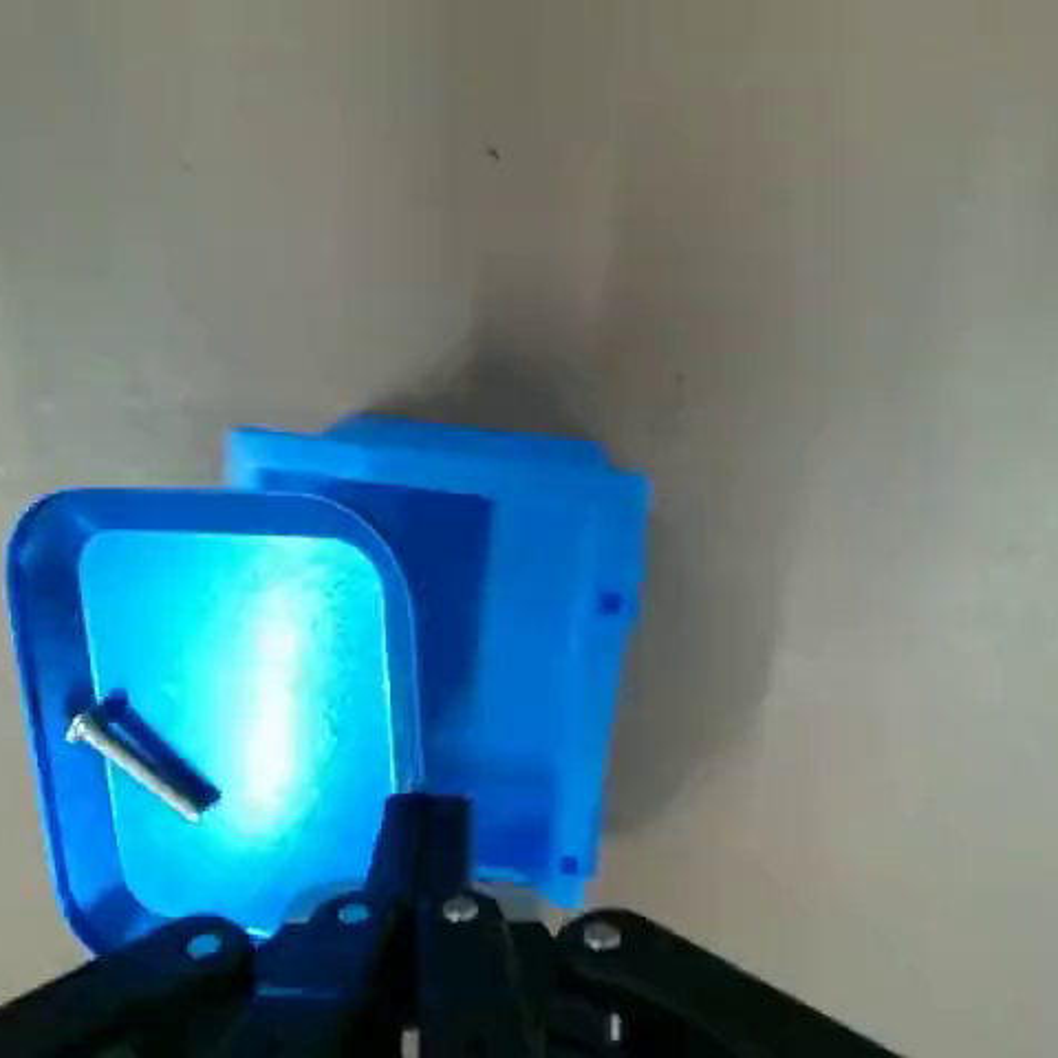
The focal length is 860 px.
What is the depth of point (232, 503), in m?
0.177
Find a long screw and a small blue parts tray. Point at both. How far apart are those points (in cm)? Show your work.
Long screw: pixel (142, 768), depth ≈ 19.9 cm
Small blue parts tray: pixel (247, 664), depth ≈ 19.0 cm
Offset in the image plane ≈ 3.8 cm
Depth offset = 19.9 − 19.0 = 0.9 cm
Distance = √(offset in the image plane² + depth offset²) = √(3.8² + 0.9²) = 3.9 cm
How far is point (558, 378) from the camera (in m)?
0.286
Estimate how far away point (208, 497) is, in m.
0.177
